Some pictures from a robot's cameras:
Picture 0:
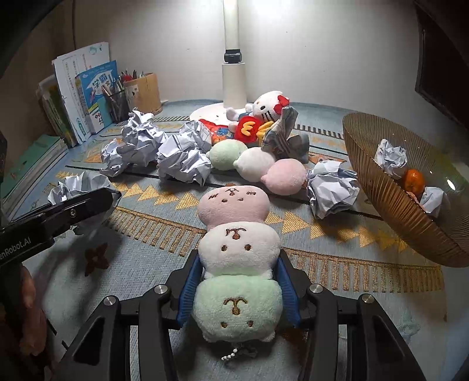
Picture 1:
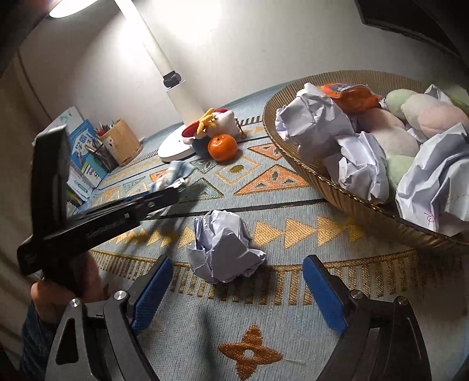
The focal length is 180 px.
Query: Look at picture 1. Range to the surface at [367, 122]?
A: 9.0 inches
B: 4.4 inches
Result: B
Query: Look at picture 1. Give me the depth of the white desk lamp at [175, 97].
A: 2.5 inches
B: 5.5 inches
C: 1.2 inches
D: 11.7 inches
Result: D
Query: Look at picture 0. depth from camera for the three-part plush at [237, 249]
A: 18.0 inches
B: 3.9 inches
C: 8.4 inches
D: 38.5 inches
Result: B
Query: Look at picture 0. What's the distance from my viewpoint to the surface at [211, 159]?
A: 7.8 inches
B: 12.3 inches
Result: A
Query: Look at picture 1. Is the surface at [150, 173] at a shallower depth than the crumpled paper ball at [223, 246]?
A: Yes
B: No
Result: B
